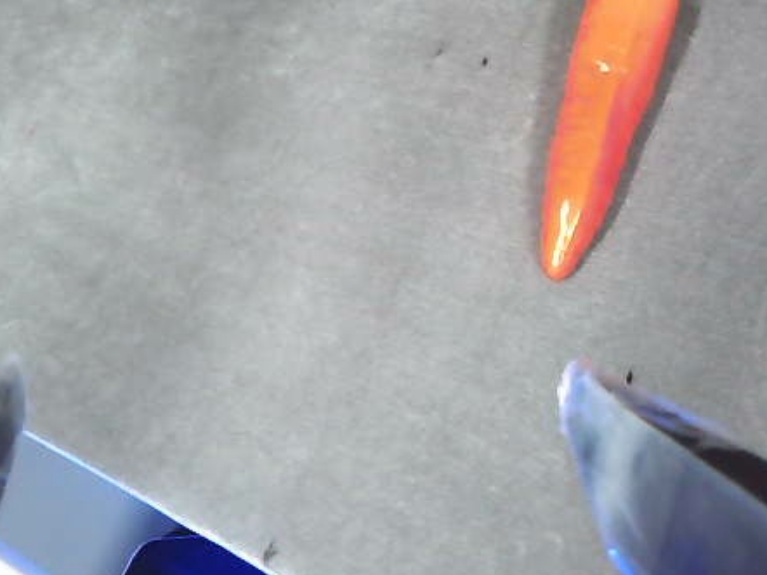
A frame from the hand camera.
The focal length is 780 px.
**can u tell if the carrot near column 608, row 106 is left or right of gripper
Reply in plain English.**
To bring the tool in line with the carrot near column 608, row 106, nudge it right.

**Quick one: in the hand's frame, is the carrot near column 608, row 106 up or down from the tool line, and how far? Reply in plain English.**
Looking through the wrist camera, the vertical separation between the gripper's forward line and the carrot near column 608, row 106 is 0.4 cm up.

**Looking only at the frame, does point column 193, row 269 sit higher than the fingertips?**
Yes.

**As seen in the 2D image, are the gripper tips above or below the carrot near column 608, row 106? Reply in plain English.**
In the 2D image, the gripper tips are below the carrot near column 608, row 106.

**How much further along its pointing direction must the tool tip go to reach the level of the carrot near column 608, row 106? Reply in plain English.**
Counting only the direction the gripper points, the carrot near column 608, row 106 is ahead of the jaw tips by 20.8 cm.

